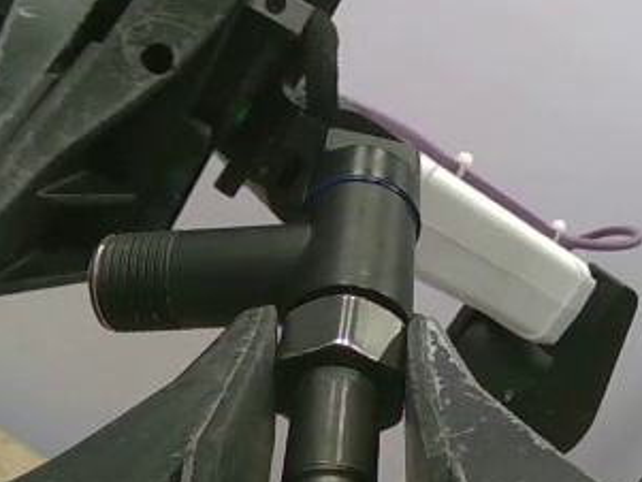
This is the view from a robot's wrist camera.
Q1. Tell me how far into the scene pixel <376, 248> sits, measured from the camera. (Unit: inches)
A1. 6.1 inches

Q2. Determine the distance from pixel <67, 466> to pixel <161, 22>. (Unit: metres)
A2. 0.143 metres

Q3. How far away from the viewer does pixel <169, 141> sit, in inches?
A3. 9.0 inches

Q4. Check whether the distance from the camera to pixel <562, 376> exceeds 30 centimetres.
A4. Yes

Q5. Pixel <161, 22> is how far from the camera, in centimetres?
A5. 20.5 centimetres

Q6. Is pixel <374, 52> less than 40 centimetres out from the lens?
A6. No

